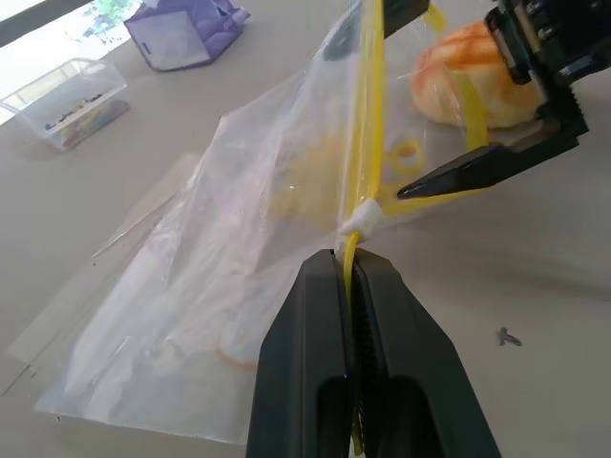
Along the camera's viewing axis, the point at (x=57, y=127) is 366 millimeters out.
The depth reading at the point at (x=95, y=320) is 206 millimeters.
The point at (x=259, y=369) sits 63 millimeters from the camera.
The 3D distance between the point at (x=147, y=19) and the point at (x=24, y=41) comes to 430 millimeters.
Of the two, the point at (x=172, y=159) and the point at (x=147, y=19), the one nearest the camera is the point at (x=172, y=159).
